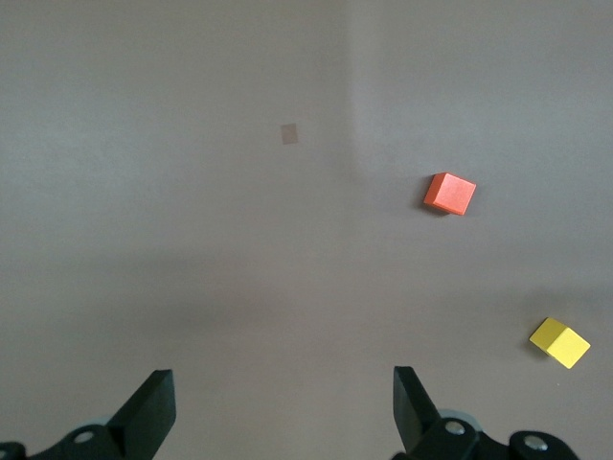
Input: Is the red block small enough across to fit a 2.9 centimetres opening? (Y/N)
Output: N
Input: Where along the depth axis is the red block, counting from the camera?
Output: 54.1 centimetres
